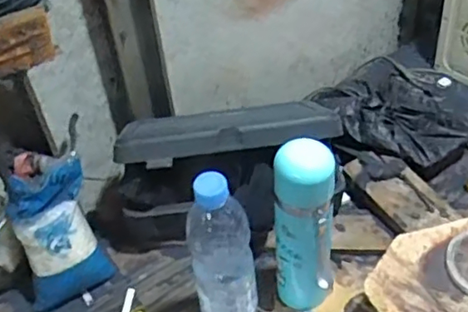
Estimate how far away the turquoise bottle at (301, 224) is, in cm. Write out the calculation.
Edge pixels: (304, 138), (304, 311)
True span ≈ 19.6 cm
Apparent span = 311 − 138 = 173 px
Focal length ≈ 590 px
Distance from the camera = focal length × true span / apparent span = 590 × 19.6 / 173 = 66.8 cm
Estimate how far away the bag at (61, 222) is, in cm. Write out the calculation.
Edge pixels: (49, 158), (93, 289)
True span ≈ 17.6 cm
Apparent span = √((93 − 49)² + (289 − 158)²) = 138 px
Distance from the camera = focal length × true span / apparent span = 590 × 17.6 / 138 = 75.2 cm
